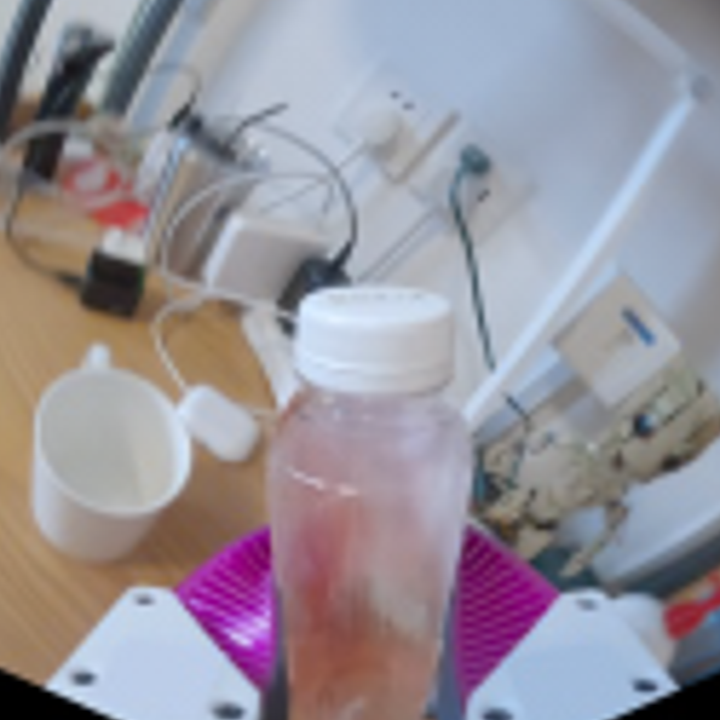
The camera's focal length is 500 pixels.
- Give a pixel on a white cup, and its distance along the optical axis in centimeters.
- (106, 446), 25.2 cm
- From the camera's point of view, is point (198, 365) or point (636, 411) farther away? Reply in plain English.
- Point (198, 365), it's more distant.
